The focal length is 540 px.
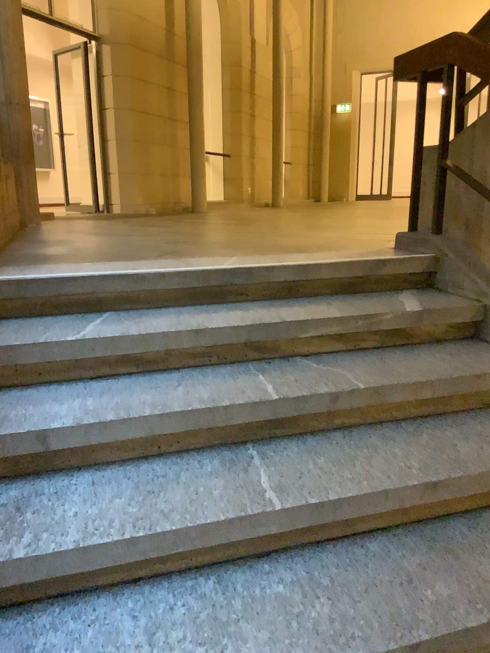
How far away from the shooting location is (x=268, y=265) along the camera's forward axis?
89.1 inches

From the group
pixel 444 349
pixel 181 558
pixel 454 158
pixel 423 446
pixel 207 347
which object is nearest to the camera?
pixel 181 558

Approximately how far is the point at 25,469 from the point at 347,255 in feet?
5.37

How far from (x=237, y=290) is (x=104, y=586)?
4.09ft

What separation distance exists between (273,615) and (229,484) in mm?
336

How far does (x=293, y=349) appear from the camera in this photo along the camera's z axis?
78.6 inches

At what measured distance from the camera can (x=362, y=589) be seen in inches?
50.2

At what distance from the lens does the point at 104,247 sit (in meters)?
2.78

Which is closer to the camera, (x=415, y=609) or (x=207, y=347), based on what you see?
(x=415, y=609)

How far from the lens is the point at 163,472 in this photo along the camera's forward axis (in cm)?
150

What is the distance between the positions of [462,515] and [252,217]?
146 inches

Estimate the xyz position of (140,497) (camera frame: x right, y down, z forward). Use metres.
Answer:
(-0.26, 0.45, 1.38)

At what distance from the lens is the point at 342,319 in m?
2.04

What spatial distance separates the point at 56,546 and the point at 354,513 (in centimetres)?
74

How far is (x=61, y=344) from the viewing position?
173cm

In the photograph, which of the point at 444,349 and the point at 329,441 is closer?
the point at 329,441

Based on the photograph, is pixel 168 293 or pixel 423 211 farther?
pixel 423 211

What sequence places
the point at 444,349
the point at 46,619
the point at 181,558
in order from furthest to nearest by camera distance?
the point at 444,349, the point at 181,558, the point at 46,619

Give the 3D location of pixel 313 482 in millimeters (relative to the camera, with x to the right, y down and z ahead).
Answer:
(186, 433, 1444)

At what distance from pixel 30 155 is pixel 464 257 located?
346cm

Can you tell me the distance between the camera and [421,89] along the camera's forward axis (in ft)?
8.23

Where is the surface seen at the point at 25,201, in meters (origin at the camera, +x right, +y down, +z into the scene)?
(-1.72, -0.93, 4.28)

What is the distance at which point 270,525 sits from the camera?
53.1 inches
